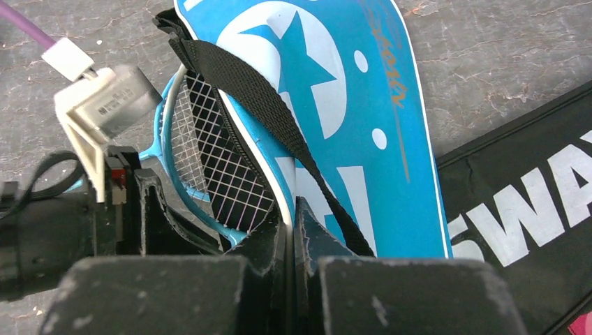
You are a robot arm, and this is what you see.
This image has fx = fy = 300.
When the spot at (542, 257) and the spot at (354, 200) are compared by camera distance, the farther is the spot at (542, 257).
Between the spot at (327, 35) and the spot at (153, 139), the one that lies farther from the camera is the spot at (153, 139).
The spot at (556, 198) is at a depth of 23.3cm.
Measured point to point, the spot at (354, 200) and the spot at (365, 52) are 10.7cm apart.
